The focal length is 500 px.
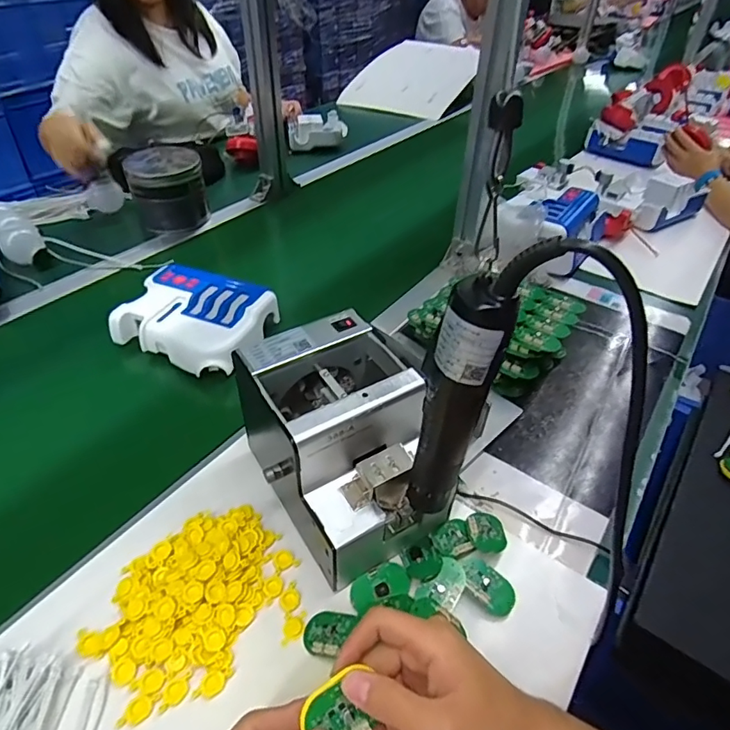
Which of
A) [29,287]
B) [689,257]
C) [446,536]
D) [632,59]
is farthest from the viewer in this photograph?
[632,59]

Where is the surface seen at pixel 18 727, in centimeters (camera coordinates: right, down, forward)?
(-23.4, 24.5, 33.6)

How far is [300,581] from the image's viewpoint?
43.3cm

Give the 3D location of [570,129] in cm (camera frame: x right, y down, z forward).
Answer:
(89.3, -102.0, 216.0)

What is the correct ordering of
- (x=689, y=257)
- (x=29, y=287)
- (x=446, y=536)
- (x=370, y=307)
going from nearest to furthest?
1. (x=446, y=536)
2. (x=29, y=287)
3. (x=689, y=257)
4. (x=370, y=307)

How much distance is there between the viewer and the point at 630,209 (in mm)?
831

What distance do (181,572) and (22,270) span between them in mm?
644

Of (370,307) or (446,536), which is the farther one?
(370,307)

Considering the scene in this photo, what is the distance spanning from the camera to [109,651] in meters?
0.385

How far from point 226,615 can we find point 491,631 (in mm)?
214

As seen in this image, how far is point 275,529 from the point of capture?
0.469 metres

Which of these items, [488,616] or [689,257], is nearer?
[488,616]

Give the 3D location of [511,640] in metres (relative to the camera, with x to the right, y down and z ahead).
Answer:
(0.117, 0.221, 0.399)

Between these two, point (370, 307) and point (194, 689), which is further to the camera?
point (370, 307)

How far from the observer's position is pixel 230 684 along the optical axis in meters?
0.374

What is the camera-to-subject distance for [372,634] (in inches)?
12.90

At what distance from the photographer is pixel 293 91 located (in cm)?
245.8

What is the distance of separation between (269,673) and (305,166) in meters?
1.076

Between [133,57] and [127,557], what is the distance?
1085 millimetres

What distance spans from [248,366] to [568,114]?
7.274 feet

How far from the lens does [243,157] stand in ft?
3.678

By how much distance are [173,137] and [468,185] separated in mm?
805

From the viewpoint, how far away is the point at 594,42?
1.800 m
